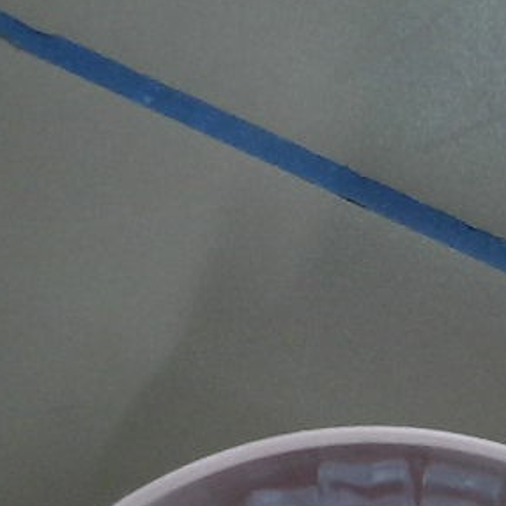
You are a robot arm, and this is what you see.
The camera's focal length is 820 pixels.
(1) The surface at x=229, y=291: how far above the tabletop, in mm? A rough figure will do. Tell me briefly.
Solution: The surface at x=229, y=291 is 0 mm above the tabletop.
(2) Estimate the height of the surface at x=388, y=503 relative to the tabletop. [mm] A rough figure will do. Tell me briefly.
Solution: The surface at x=388, y=503 is 63 mm above the tabletop.
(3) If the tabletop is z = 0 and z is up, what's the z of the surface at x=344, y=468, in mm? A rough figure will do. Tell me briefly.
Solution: The surface at x=344, y=468 is 59 mm above the tabletop.
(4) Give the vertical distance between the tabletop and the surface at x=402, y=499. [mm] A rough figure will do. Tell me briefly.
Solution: Measured up from the tabletop, the surface at x=402, y=499 is at 64 mm.
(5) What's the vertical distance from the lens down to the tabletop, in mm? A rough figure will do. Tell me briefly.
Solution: The camera is 278 mm above the tabletop.
